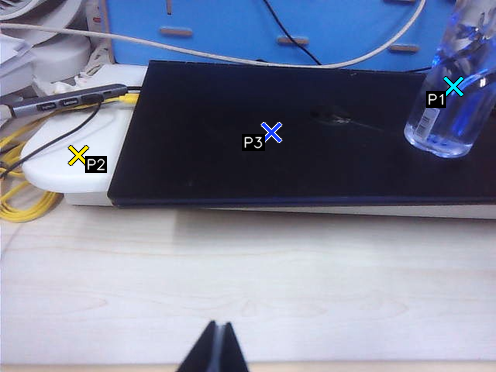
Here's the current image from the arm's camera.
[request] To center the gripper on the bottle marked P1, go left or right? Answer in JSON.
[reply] {"answer": "right"}
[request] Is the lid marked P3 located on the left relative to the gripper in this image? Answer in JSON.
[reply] {"answer": false}
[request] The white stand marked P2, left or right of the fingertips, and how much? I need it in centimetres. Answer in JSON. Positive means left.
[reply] {"left_cm": 14.0}
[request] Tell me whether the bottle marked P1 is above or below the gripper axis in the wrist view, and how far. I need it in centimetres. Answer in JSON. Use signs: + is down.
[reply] {"down_cm": -1.6}
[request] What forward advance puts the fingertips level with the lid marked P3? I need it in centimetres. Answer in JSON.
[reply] {"answer_cm": 22.3}
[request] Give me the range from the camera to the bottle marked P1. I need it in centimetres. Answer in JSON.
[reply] {"answer_cm": 26.8}
